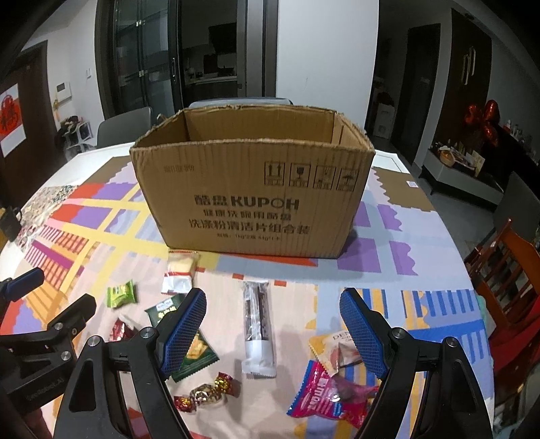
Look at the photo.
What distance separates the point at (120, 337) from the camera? approximately 0.158 m
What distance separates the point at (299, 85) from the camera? approximately 1.042 m
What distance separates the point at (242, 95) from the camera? approximately 1.342 m
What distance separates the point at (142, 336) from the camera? approximately 0.066 m
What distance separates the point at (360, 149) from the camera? approximately 0.151 m
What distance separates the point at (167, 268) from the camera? approximately 0.245 m
